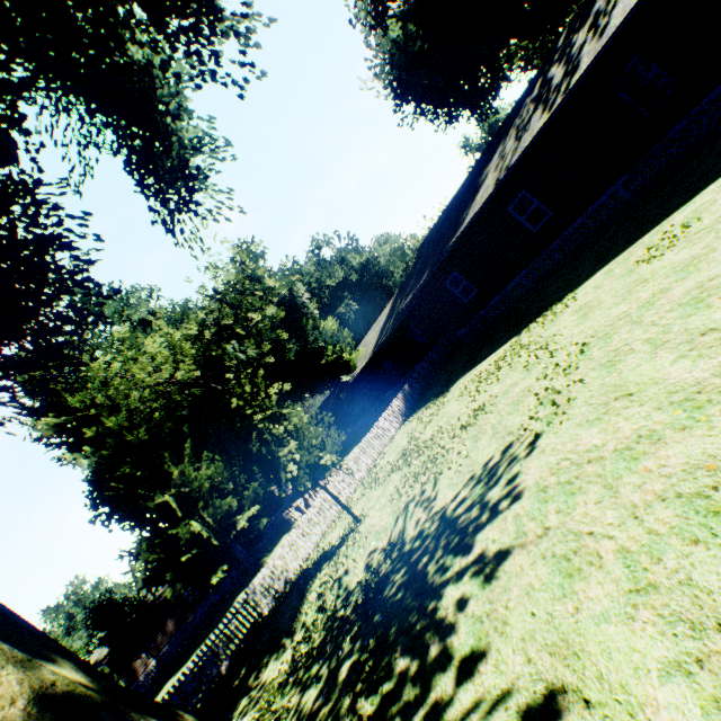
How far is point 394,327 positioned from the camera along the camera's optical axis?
27.8m

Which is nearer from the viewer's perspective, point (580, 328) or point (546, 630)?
point (546, 630)

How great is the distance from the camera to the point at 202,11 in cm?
1285

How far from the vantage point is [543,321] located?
12227 millimetres

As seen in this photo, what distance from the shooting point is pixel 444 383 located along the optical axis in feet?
63.8

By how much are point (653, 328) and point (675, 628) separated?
500 cm

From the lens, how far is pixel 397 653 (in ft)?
18.4

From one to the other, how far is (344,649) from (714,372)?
26.3 feet

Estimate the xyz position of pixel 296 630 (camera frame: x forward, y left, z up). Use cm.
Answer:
(1092, 193, -817)

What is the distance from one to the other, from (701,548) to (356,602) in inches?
295

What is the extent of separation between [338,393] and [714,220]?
32.2 meters

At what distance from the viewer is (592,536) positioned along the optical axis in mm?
4078

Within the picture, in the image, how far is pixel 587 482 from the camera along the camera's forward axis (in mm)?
4773

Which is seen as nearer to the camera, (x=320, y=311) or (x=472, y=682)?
(x=472, y=682)

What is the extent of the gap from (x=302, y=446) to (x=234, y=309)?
23.4 meters

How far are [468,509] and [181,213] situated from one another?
14.1 metres

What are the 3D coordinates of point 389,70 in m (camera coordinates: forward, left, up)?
(22.16, -1.77, 17.83)

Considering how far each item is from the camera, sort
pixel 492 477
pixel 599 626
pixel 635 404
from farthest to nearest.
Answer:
pixel 492 477 → pixel 635 404 → pixel 599 626

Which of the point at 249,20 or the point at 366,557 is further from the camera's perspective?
the point at 249,20

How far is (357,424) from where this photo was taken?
137ft

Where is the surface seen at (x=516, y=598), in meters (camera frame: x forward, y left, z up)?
(4.34, -1.88, -2.87)

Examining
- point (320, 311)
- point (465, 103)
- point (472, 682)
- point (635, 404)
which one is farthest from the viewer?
point (320, 311)

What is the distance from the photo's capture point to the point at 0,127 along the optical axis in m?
12.4
